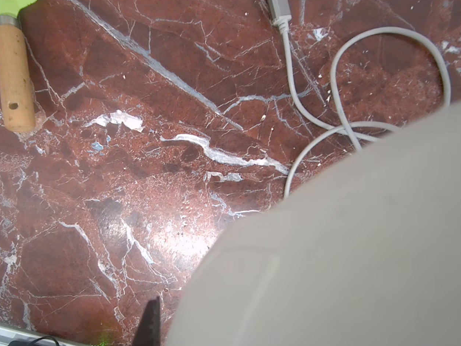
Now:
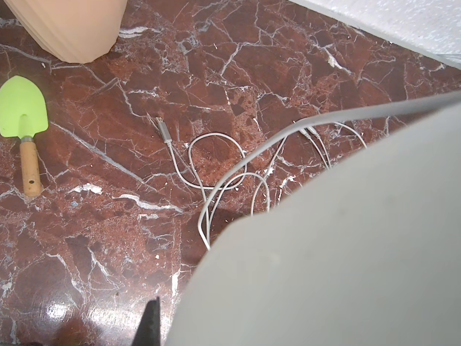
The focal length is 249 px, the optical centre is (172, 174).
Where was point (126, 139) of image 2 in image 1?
[189, 20]
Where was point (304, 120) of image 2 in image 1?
out of view
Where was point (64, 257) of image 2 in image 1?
[86, 230]
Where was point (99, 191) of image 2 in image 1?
[139, 126]
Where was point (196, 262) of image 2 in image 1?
hidden
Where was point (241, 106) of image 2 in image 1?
out of view
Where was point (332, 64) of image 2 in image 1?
out of view
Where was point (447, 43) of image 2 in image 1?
out of view
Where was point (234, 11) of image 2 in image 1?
out of view
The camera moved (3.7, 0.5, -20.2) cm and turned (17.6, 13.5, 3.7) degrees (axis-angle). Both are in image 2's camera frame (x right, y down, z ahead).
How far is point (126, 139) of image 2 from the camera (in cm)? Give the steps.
Match in image 1: (189, 20)
Lens distortion: small, but non-square pixels can throw off triangulation
Depth by eye ≈ 44.3 cm
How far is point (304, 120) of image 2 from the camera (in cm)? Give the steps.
Match in image 1: out of view, so can't triangulate
Depth by eye ≈ 52.4 cm
